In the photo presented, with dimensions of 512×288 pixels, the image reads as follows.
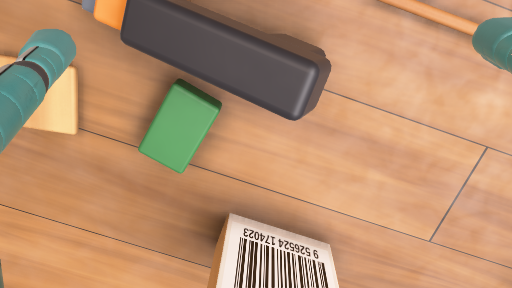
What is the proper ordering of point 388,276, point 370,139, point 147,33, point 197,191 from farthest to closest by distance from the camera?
point 388,276
point 197,191
point 370,139
point 147,33

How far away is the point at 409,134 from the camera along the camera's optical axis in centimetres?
40.4

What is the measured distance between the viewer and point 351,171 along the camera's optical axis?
1.382 ft

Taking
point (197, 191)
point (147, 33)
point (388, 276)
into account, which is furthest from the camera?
point (388, 276)

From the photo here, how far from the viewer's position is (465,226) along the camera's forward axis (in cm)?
44.1

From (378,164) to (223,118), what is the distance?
165 mm

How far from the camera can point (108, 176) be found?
43.4cm

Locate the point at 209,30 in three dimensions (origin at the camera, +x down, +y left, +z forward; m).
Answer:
(-0.080, 0.033, 0.288)

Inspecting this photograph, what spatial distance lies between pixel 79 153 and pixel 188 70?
7.57 inches

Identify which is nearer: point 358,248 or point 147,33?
point 147,33

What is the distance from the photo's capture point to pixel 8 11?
373mm

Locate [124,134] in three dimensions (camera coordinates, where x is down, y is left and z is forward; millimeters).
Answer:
(-10, 134, 415)

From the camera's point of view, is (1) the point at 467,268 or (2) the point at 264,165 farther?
(1) the point at 467,268

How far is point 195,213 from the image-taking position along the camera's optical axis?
17.61 inches

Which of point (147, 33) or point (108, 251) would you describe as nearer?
point (147, 33)

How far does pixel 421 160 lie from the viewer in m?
0.414

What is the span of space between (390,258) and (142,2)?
36.8cm

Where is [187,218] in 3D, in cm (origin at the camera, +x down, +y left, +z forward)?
(8.2, 7.6, 45.0)

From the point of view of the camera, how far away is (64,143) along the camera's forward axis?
42.1 cm

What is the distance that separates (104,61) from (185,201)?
16.5 centimetres

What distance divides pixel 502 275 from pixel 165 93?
0.423m

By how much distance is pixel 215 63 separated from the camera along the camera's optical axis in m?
0.293

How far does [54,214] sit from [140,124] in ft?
0.501
